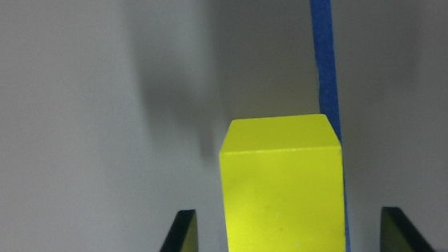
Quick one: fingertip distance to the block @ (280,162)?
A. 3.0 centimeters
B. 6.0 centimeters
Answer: A
